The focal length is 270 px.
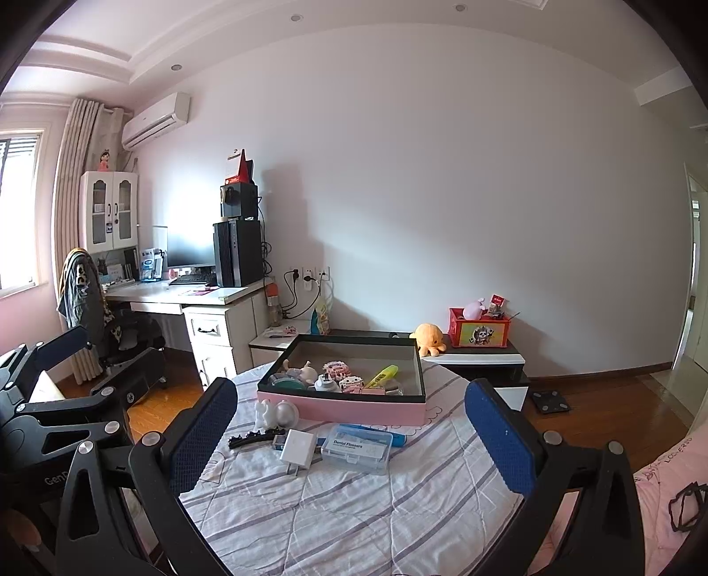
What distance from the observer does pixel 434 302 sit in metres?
1.549

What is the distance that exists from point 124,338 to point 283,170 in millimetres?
1539

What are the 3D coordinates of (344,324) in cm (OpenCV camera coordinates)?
(-3.1, 13.5, 168.6)

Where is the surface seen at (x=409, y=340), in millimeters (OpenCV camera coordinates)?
(138, 84, 609)

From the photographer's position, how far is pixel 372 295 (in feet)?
5.280

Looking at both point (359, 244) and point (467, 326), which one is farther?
point (359, 244)

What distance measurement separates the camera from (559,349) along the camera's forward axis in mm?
1442

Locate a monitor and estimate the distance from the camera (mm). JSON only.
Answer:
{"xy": [190, 253], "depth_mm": 1613}

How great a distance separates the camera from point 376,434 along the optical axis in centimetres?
34.4

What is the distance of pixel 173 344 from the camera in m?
2.087

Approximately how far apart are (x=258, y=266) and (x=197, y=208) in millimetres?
751

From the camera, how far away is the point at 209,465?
0.971 feet

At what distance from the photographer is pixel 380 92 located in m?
1.301

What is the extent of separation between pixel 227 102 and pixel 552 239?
2.422 meters

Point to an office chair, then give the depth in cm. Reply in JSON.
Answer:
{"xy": [120, 337], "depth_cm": 131.3}

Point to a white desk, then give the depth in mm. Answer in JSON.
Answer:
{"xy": [186, 295], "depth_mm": 1310}

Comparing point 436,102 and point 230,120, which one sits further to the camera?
point 230,120

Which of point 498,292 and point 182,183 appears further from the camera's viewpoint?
point 182,183

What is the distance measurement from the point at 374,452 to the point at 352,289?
4.397 feet

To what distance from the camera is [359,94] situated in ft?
4.348
